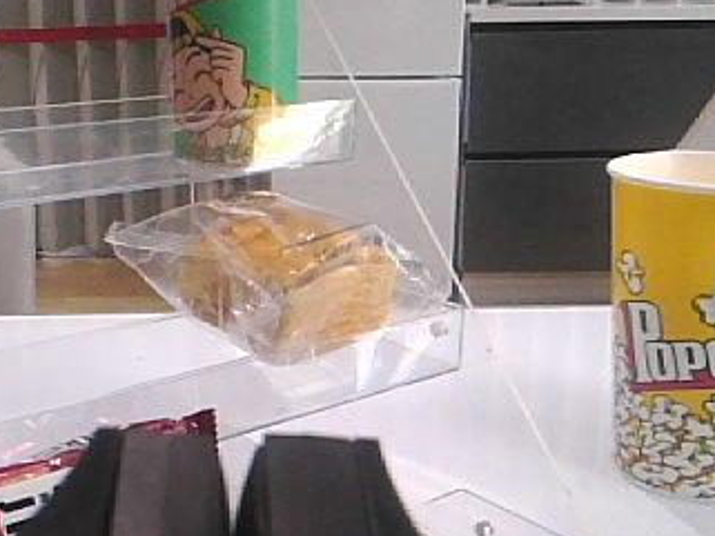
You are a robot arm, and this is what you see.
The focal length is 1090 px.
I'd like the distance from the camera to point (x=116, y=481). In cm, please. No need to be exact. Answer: 10
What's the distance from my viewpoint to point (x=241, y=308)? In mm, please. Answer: 462
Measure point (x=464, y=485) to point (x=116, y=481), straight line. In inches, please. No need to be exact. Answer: 22
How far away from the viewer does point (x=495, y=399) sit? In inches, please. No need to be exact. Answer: 30
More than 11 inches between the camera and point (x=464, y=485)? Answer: Yes
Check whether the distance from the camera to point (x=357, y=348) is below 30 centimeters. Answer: No
